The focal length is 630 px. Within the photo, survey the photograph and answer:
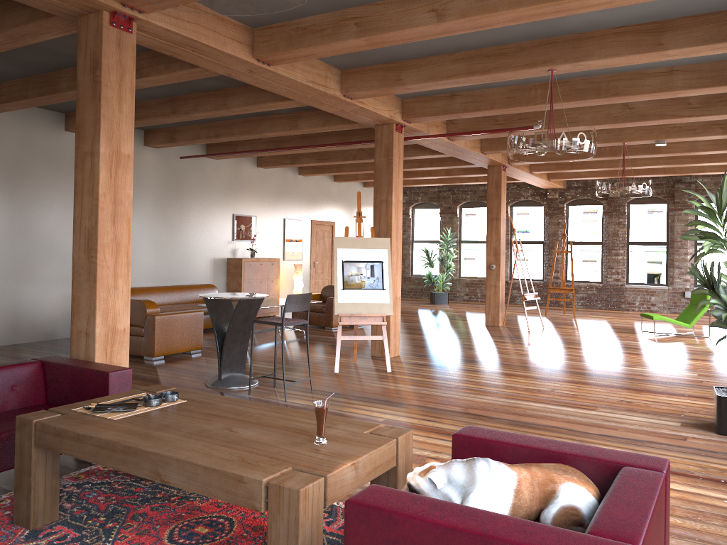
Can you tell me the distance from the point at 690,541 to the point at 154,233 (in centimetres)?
958

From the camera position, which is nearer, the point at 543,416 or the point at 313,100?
the point at 543,416

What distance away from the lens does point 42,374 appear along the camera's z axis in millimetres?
4340

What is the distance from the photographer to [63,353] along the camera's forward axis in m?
8.19

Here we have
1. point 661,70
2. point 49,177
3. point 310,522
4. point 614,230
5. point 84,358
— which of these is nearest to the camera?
point 310,522

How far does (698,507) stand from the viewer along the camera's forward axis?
3.51 m

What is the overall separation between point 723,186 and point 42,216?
28.3ft

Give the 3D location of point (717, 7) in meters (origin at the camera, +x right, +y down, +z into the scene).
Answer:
(2.82, -1.88, 5.01)

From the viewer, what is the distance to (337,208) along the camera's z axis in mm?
15940

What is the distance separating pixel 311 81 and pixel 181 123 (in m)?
4.30

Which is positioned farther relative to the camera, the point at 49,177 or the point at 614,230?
the point at 614,230

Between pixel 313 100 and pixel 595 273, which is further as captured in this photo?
pixel 595 273

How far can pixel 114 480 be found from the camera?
12.2 ft

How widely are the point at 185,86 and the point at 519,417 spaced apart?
5.48m

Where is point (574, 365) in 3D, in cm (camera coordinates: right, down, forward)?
(266, 154, 792)

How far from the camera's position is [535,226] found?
54.8 ft

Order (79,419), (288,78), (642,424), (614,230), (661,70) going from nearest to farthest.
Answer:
(79,419) < (642,424) < (288,78) < (661,70) < (614,230)

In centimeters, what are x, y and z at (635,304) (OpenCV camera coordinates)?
(660, 149, 1525)

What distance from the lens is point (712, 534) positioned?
3.18 m

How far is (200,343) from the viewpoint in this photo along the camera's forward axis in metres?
8.37

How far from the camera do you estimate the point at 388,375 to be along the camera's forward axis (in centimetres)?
708

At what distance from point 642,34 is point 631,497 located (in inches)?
176

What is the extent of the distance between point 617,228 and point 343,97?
10.7m
